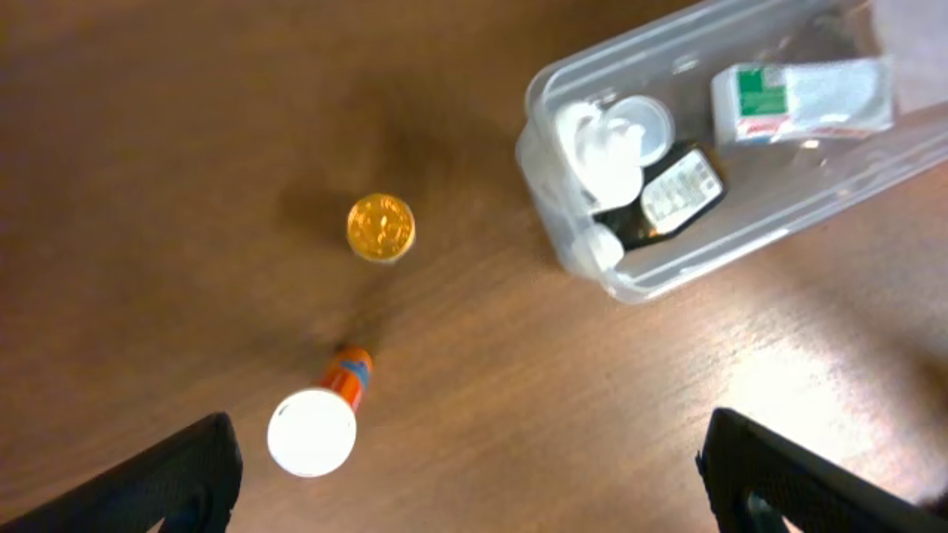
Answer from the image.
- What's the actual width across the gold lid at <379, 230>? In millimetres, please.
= 38
